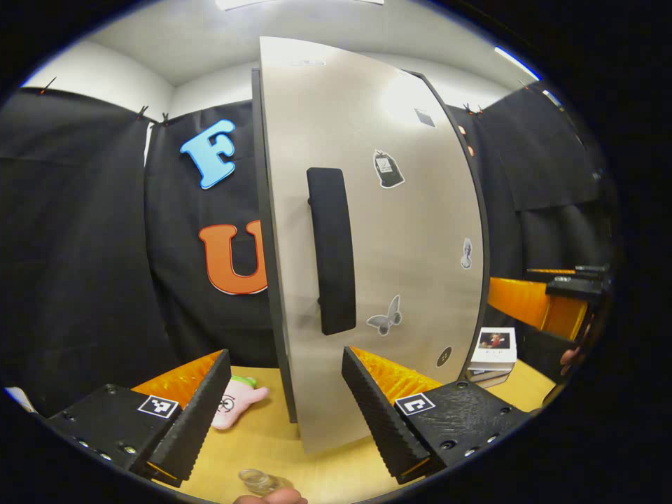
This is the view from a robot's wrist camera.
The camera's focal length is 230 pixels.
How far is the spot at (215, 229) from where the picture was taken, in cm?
~68.4 cm
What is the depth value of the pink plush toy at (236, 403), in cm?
~38.5 cm
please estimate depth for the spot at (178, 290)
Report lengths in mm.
~648 mm
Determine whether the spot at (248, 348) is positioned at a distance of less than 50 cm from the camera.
no
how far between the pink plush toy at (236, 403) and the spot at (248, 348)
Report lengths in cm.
~34.2 cm
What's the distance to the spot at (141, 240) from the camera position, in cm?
~56.4 cm
